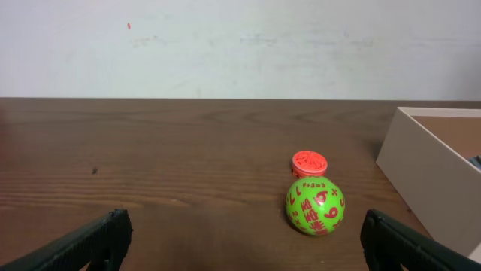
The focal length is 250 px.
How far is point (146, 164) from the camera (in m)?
0.39
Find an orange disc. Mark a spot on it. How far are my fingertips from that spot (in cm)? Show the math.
Where the fingertips would meet: pixel (240, 222), depth ≈ 9.5 cm
Orange disc: pixel (310, 162), depth ≈ 36.7 cm
Forward = object depth - fingertip depth = 36.7 - 9.5 = 27.2 cm
Right of the fingertips ≈ 10.2 cm
Down from the fingertips ≈ 0.6 cm
Total distance = √(forward² + right² + down²) = √(27.2² + 10.2² + 0.6²) = 29.1 cm
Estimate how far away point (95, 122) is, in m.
0.50
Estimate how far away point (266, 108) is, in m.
0.58
